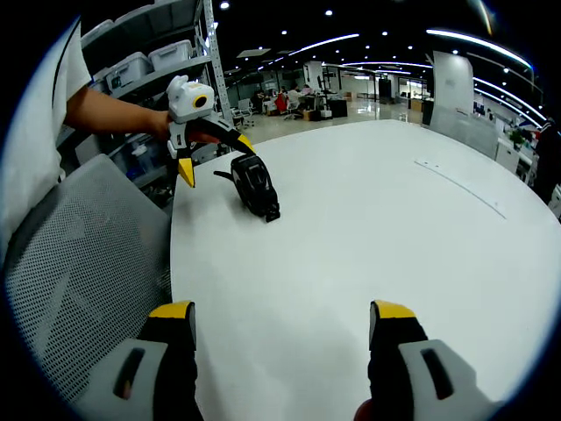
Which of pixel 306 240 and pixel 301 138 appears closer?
pixel 306 240

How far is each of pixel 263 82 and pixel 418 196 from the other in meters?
6.402

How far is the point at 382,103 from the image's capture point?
179.28 inches

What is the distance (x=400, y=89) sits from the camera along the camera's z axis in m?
4.056

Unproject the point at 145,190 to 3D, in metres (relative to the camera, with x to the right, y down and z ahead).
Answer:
(-1.179, -0.224, 1.256)

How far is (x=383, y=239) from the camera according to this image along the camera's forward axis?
0.699 feet

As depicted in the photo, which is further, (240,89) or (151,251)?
(240,89)

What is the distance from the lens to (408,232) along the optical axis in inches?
8.39

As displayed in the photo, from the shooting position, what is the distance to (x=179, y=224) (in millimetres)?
306

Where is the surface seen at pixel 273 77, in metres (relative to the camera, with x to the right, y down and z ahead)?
(-0.333, -4.574, 4.841)

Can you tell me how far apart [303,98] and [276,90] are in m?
1.651

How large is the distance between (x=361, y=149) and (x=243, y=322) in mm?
492

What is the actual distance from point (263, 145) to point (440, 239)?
0.569m

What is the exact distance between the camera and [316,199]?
30.2 centimetres

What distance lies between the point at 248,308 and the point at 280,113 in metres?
5.671

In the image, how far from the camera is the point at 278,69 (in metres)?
4.705

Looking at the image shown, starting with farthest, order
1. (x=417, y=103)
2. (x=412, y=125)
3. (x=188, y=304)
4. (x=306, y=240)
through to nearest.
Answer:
1. (x=417, y=103)
2. (x=412, y=125)
3. (x=306, y=240)
4. (x=188, y=304)

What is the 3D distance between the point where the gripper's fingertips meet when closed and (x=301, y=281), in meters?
0.065

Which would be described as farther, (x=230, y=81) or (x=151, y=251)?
(x=230, y=81)

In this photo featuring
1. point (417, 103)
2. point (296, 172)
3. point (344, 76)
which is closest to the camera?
point (296, 172)

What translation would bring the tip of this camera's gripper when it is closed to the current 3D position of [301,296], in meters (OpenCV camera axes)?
(0.014, 0.018, 0.049)

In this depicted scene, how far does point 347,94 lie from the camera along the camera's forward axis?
4681 mm

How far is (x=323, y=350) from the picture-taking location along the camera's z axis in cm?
12.8

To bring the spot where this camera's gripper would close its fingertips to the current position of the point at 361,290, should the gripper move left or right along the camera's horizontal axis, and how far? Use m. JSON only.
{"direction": "right", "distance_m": 0.075}

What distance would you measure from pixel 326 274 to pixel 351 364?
0.100m

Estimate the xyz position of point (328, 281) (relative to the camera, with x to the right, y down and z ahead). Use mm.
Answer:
(46, 68, 183)

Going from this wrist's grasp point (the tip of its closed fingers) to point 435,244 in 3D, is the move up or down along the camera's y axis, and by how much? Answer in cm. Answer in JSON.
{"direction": "up", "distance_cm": 2.5}
